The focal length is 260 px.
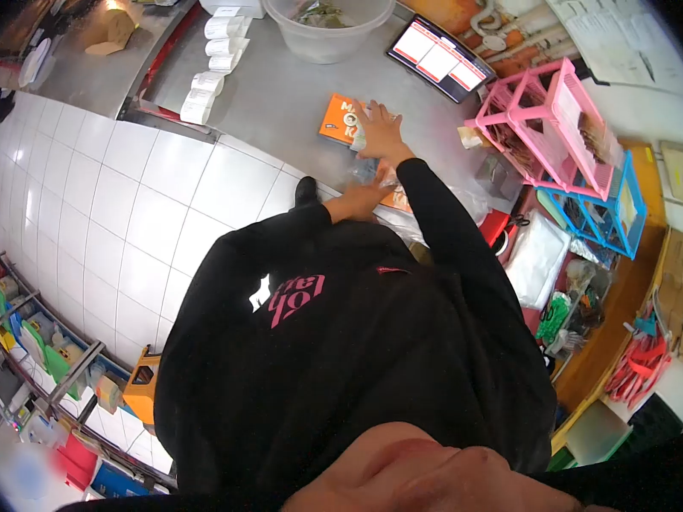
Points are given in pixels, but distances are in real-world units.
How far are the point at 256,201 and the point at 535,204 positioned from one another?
1.32 meters

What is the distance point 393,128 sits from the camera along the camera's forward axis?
485 millimetres

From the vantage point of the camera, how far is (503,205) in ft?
2.25

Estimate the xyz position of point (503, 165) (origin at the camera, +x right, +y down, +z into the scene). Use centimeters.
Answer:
(51.2, -28.8, 67.6)

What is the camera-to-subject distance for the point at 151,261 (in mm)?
1364

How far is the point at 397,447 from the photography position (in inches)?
3.81

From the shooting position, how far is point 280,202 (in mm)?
1400

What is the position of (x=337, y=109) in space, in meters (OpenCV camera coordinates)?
(-0.008, -0.337, 0.537)

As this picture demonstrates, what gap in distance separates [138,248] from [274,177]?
102.1 centimetres

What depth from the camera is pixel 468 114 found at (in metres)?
0.62

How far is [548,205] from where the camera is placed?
0.67 meters

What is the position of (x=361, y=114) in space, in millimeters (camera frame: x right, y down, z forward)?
(45, -312, 518)

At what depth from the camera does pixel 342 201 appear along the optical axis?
18.63 inches

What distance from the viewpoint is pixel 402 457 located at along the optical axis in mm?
93
